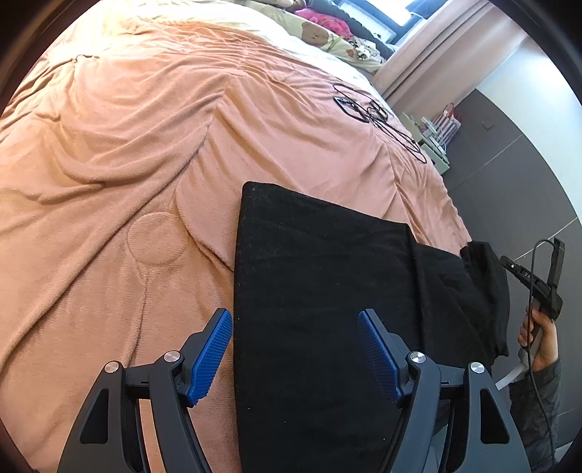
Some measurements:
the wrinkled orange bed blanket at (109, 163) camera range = 15.4 centimetres
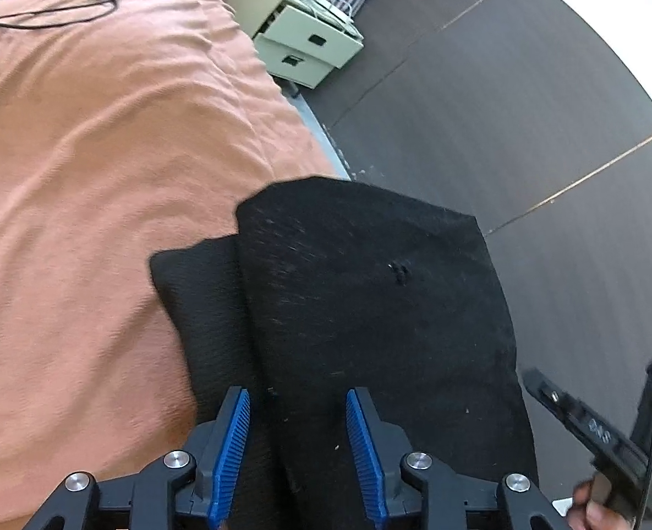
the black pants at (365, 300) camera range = 16.0 centimetres
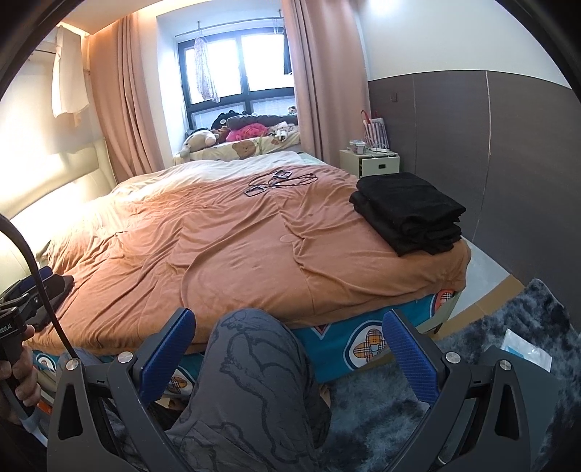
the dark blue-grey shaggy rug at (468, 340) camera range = 63.9 centimetres
